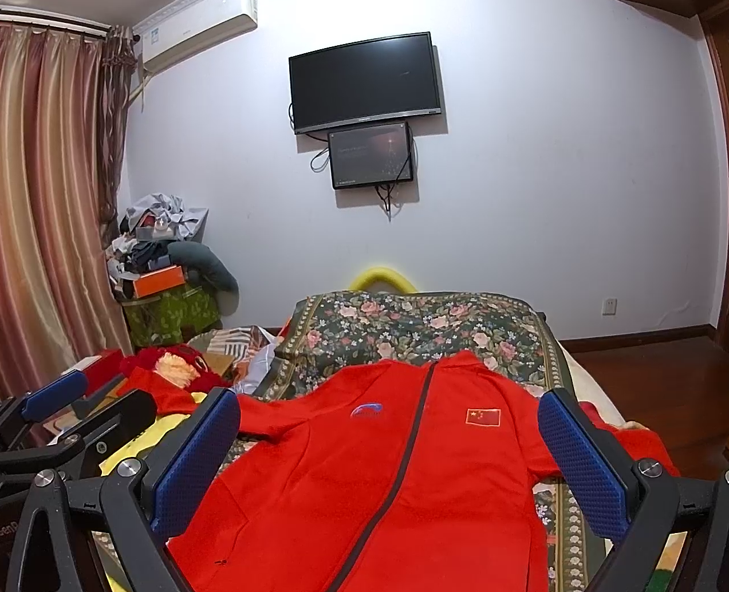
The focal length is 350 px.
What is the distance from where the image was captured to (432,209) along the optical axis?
63.52 inches

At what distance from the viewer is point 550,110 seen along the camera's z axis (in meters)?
1.343

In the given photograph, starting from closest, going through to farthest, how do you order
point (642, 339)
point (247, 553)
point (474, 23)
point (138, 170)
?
point (247, 553) → point (474, 23) → point (642, 339) → point (138, 170)

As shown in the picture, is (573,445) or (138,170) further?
(138,170)

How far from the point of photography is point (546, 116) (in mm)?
1358

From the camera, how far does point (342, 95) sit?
4.757ft

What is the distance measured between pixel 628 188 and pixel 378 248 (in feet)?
4.455

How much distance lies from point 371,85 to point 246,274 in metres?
1.194

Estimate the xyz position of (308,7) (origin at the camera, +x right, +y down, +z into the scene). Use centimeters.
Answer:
(-32.4, -151.1, 137.5)

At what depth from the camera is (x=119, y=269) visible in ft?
5.221

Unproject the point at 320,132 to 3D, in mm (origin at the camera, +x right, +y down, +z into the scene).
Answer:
(-222, -798, 1586)

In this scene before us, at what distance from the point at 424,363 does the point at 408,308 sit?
0.307 meters

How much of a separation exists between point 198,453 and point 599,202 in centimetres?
188.2

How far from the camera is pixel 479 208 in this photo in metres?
1.567

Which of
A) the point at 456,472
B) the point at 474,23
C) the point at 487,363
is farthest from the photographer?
the point at 474,23

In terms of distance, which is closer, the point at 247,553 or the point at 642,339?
the point at 247,553

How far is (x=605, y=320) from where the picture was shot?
5.235 ft

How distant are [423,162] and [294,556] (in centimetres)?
158.5

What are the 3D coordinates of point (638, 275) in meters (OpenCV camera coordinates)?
(1.477, -0.114, 1.484)

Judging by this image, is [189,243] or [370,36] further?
[189,243]

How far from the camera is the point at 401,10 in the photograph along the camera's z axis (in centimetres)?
131.0

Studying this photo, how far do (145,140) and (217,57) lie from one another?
0.705m

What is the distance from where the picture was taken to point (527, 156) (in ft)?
4.733
